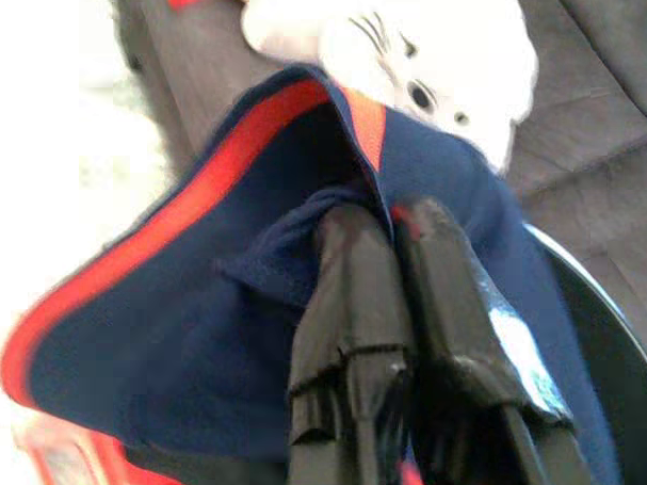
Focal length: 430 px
Which is nearer to us in this shot, the spot at (39, 111) or the spot at (585, 302)?
spot at (585, 302)
Which is the more distant of the spot at (617, 339) and the spot at (467, 217)?
spot at (617, 339)
Is the spot at (341, 244) nearer the camera than the spot at (226, 50), or is it the reverse?
spot at (341, 244)
